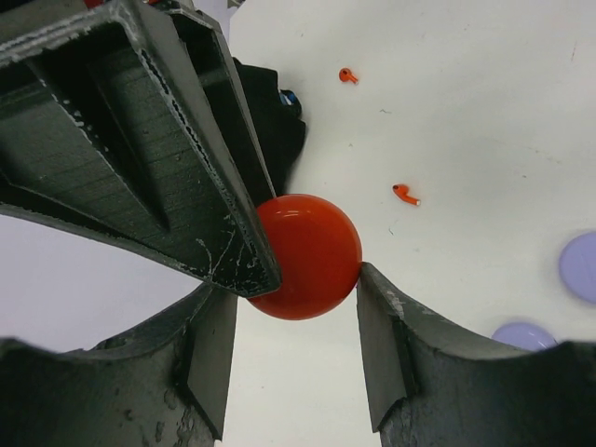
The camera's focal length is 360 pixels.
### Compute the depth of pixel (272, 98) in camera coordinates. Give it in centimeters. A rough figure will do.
The camera is 48 centimeters from pixel (272, 98).

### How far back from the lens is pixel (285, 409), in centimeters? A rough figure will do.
About 49 centimeters.

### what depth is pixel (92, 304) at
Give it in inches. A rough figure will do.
About 22 inches from the camera.

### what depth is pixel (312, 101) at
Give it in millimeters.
Close to 517 millimeters.

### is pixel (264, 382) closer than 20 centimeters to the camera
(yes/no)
No

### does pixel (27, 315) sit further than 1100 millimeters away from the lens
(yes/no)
No

